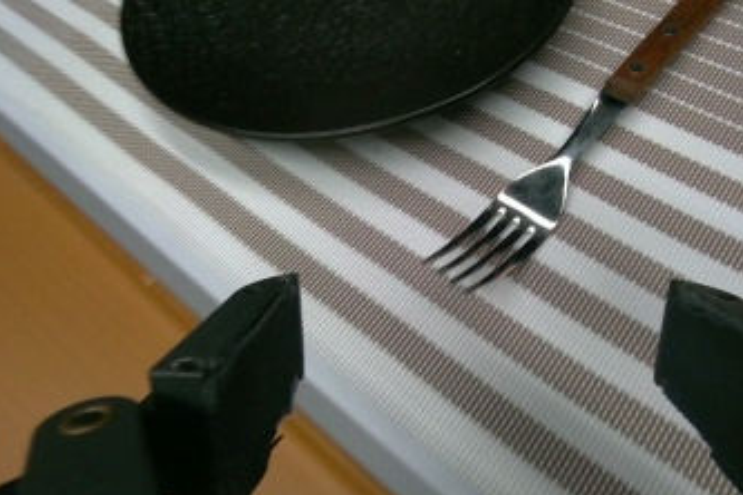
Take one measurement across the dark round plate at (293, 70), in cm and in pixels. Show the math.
Physical span ≈ 15.6 cm
Edges: (134, 69), (512, 69)
Span in the image = 512 - 134 = 378 px
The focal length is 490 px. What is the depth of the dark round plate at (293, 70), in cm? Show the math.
Depth = focal length × physical span / span in the image = 490 × 15.6 / 378 = 20.2 cm
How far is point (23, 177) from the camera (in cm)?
20.6
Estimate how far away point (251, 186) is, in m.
0.196
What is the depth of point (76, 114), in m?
0.225
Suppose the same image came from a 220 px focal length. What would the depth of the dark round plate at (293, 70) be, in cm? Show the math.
Depth = focal length × physical span / span in the image = 220 × 15.6 / 378 = 9.1 cm
